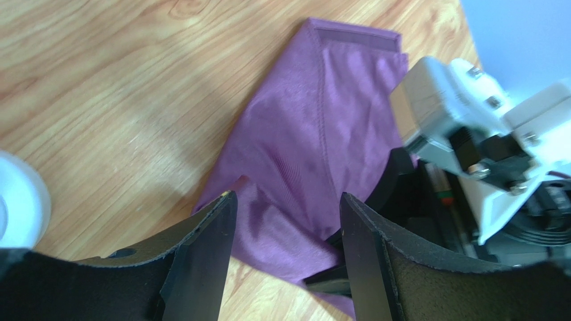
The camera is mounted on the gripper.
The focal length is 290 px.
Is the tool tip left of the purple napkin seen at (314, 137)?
Yes.
